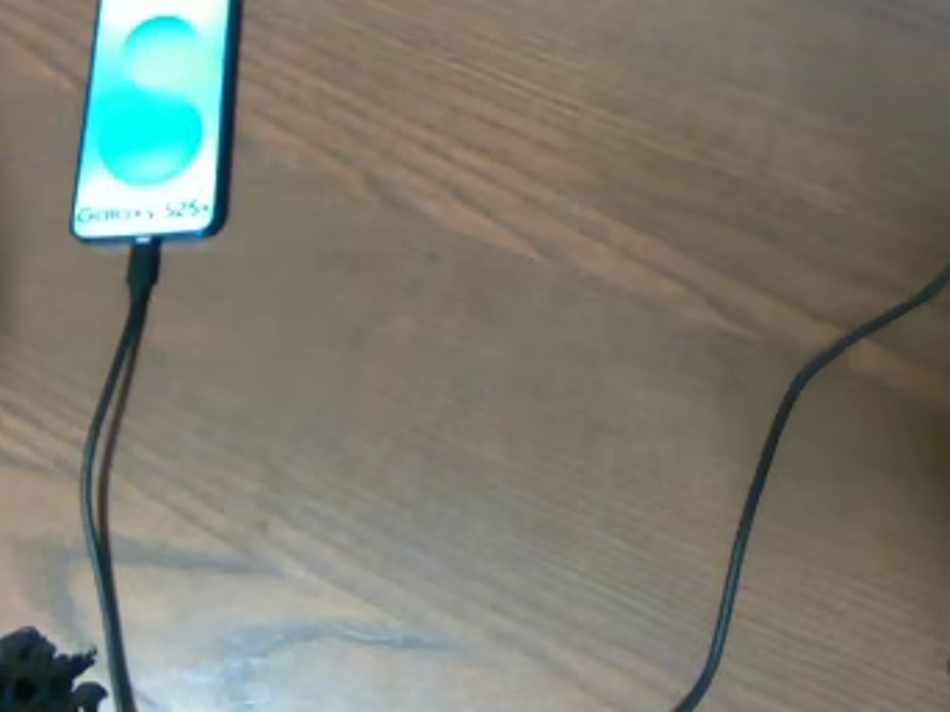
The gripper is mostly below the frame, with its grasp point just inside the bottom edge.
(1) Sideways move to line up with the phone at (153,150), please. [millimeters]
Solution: Left: 167 millimeters
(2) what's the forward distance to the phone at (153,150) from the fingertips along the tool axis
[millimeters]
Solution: 379 millimeters
